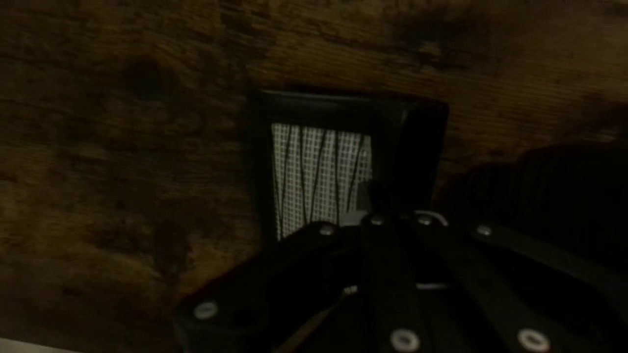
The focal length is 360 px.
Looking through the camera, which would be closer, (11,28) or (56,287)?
(11,28)

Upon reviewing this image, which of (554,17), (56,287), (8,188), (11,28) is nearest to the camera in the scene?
(554,17)

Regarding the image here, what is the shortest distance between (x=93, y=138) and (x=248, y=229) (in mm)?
113

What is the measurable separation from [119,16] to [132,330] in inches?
8.77

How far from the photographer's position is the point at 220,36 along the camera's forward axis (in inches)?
7.96

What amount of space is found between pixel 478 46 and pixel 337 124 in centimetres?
8.8

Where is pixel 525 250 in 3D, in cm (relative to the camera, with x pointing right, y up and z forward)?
(6.4, -2.2, 10.9)

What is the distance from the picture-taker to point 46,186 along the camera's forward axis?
0.241 meters

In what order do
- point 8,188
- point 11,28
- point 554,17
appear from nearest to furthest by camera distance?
point 554,17 → point 11,28 → point 8,188

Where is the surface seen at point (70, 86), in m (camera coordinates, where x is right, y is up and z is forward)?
(-0.148, 0.055, 0.218)

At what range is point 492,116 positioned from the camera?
20.7 cm

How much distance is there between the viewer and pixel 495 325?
0.240 ft

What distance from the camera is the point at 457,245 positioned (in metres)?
0.105

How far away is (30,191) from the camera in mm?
243

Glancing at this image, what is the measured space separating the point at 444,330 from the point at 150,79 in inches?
8.07

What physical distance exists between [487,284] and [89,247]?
263 mm

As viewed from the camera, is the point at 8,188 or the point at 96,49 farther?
the point at 8,188

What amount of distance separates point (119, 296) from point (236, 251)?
0.100 meters

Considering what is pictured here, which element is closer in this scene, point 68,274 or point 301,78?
point 301,78

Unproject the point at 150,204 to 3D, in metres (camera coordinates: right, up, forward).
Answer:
(-0.110, -0.018, 0.240)

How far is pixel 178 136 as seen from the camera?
0.223m

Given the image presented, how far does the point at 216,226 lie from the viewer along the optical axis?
0.795ft

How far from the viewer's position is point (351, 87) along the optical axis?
0.677ft
